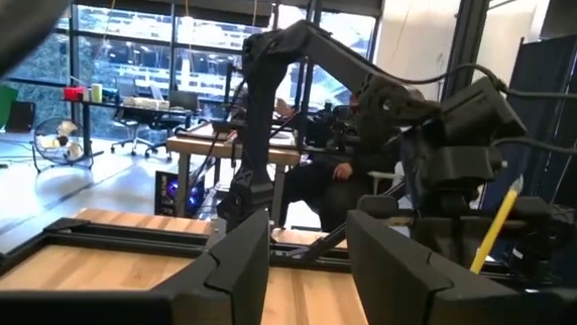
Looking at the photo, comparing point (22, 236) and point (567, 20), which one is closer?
point (22, 236)

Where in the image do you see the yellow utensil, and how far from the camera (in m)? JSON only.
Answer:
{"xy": [494, 223], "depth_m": 0.333}

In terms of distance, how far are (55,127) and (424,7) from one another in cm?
494.9

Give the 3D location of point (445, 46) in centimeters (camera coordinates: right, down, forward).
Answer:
(187.2, -138.0, 396.0)

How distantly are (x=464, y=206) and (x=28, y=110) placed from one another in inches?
222.06

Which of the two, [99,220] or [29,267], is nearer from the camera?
[29,267]

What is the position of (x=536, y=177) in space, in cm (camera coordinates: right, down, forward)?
(176.9, 10.5, 235.4)

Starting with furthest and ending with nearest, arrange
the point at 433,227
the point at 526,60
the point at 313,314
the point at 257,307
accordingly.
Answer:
the point at 526,60 → the point at 313,314 → the point at 433,227 → the point at 257,307

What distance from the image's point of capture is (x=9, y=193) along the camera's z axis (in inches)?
117.93

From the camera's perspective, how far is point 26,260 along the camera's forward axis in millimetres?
556

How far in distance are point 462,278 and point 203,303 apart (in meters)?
0.05

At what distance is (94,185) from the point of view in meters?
3.47

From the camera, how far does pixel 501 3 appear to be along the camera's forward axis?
11.804 ft

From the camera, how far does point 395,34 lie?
13.300ft

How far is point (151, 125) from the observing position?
173.91 inches

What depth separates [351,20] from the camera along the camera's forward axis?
4.28 m

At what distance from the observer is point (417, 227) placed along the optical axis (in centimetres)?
34.4

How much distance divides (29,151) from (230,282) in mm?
5205
